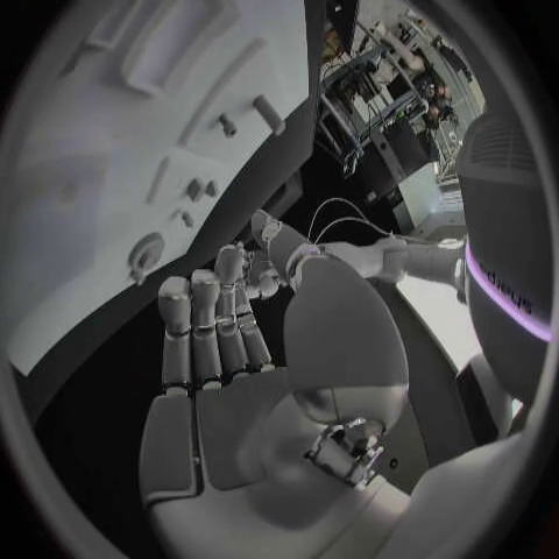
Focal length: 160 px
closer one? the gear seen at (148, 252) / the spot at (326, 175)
The gear seen at (148, 252)
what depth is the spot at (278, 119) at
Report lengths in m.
Approximately 0.139 meters
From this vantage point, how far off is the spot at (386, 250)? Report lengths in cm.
Approximately 41.7 centimeters
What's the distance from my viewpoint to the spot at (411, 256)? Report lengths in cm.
Approximately 37.3 centimeters
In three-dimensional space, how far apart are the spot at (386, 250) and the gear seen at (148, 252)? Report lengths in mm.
Approximately 584 millimeters
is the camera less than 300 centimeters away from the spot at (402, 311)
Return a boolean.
True
